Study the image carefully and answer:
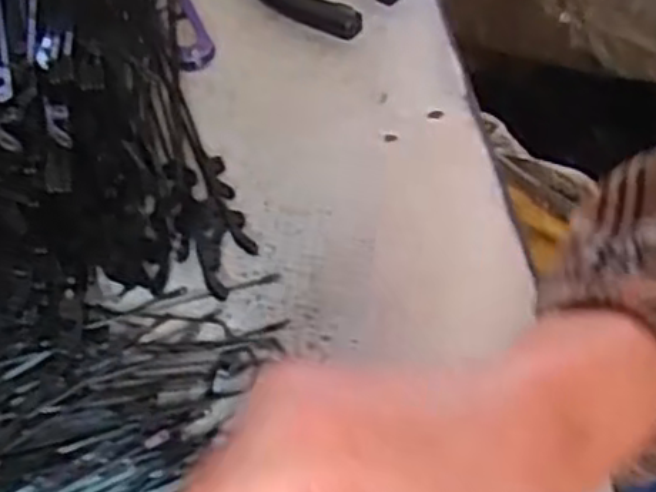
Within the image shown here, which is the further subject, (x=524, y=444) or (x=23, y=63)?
(x=23, y=63)

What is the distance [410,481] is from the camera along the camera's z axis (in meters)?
0.221

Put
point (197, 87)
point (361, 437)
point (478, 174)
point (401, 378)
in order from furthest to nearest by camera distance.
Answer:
1. point (197, 87)
2. point (478, 174)
3. point (401, 378)
4. point (361, 437)

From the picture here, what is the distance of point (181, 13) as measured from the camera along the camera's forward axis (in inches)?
18.29

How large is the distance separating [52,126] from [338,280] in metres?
0.122

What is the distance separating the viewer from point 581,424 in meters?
0.236

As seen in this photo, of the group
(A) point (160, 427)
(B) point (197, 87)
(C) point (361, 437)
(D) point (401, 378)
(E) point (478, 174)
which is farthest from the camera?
(B) point (197, 87)

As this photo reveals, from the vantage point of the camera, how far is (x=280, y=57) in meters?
0.447

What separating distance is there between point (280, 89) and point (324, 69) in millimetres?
23

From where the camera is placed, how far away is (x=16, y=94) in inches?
14.13

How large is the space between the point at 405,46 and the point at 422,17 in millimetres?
19

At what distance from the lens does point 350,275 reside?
0.369 meters

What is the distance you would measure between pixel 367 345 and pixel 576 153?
20.13 inches

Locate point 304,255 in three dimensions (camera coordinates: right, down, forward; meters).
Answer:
(-0.009, 0.004, 0.377)

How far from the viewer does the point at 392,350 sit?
0.350 m

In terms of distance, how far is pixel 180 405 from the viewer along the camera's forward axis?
343mm

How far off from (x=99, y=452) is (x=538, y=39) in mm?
619

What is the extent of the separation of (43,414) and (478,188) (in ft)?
0.612

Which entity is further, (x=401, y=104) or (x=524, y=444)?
(x=401, y=104)

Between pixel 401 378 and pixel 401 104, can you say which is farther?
pixel 401 104

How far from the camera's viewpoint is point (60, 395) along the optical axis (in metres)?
0.347

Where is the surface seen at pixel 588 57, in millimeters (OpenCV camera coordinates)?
(238, -172, 840)

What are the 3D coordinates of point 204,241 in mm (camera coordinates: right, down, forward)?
(-49, -2, 380)
